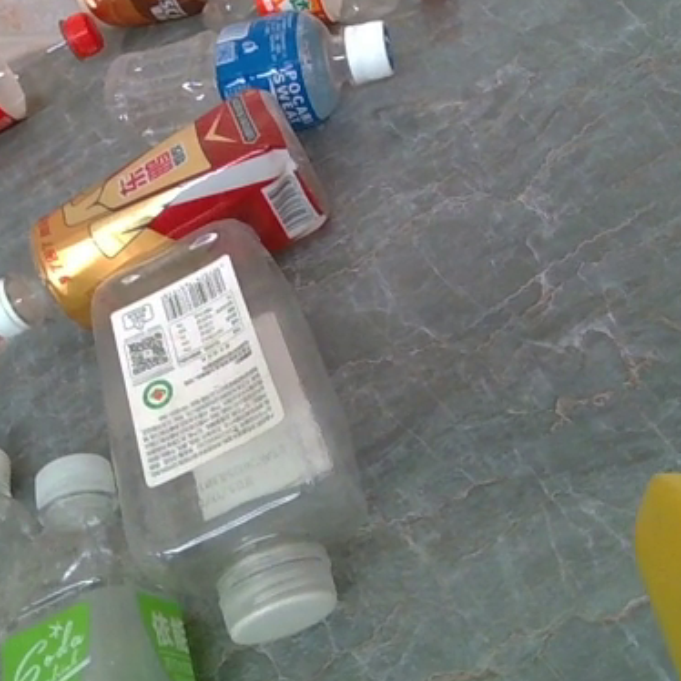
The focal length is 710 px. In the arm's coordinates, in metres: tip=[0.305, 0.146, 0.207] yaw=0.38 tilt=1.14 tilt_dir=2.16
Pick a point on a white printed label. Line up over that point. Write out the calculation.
White printed label: pixel (201, 390)
Spot straight below the gripper: (511, 665)
Offset right in the picture ≈ -0.095 m
Offset up in the picture ≈ 0.093 m
Picture right, in the arm's axes = (cos(yaw), sin(yaw)) = (cos(0.38), sin(0.38)) = (0.929, 0.371)
Picture up, in the arm's axes = (-sin(yaw), cos(yaw)) = (-0.371, 0.929)
Move = offset right × picture right + offset up × picture up = -0.095 × (0.929, 0.371) + 0.093 × (-0.371, 0.929) = (-0.123, 0.051) m
Goal = tip + move = (0.305, 0.146) + (-0.123, 0.051) = (0.182, 0.197) m
Length of the move = √((-0.123)² + 0.051²) = 0.133 m
Lined up already (within 0.02 m)? 0.133 ≥ 0.02, so no
